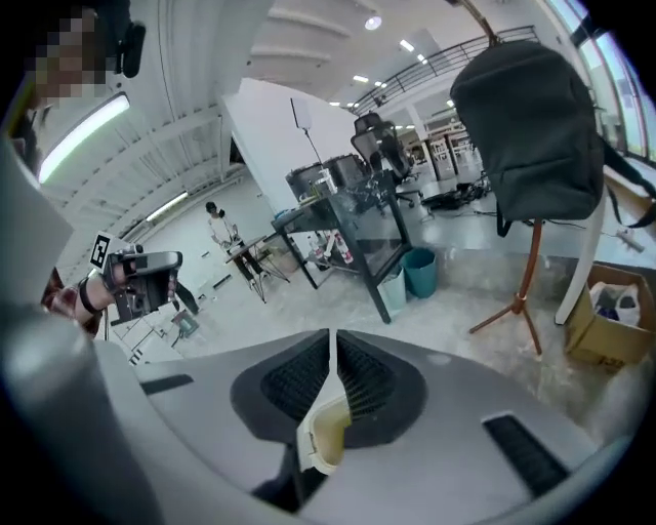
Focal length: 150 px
the surface at [457, 268] z distance from camera - 0.83m
Euclidean the surface at [402, 300]–the surface at [457, 268] - 0.42m
distance between the surface at [314, 320] and the surface at [243, 180] - 5.39m
the surface at [402, 300] distance from viewpoint - 0.98m
farther from camera (the surface at [314, 320] vs the surface at [302, 155]) - the surface at [302, 155]
farther from viewpoint the surface at [403, 156] vs the surface at [243, 180] - the surface at [243, 180]
depth of the surface at [311, 172] - 2.16m
